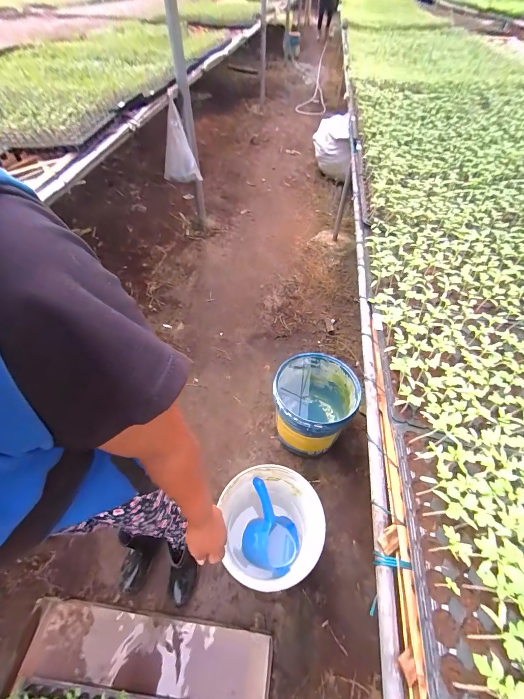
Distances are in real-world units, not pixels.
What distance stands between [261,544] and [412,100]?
1847 millimetres

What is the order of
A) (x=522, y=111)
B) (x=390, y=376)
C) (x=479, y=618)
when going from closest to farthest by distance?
(x=479, y=618), (x=390, y=376), (x=522, y=111)

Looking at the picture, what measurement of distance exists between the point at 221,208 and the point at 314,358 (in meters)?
2.027

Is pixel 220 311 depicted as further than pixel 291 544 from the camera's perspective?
Yes

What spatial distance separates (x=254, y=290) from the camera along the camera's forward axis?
1.864 metres

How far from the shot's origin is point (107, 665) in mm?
849

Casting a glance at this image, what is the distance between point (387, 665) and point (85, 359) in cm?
43.5

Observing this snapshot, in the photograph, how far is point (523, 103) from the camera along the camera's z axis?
1233 millimetres

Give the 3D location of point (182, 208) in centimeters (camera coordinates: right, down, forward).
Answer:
(-64.3, -114.8, 247.0)

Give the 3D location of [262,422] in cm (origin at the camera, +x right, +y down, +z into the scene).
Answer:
(0.1, 32.9, 137.0)

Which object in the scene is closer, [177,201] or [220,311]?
[220,311]

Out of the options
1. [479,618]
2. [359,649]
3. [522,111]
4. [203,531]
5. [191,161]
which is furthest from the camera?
[191,161]

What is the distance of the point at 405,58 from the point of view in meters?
2.050

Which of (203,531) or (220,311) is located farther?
(220,311)

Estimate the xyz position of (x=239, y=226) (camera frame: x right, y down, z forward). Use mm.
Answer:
(-172, -934, 2310)

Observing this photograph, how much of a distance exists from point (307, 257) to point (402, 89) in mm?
973

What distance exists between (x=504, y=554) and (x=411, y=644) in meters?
0.141

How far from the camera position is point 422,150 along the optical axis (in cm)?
107.3

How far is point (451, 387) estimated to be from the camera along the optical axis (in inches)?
18.59

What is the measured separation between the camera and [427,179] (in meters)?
0.940

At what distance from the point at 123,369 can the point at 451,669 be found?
423 millimetres

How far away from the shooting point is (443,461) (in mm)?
386

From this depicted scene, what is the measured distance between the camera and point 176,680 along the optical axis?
0.829 metres
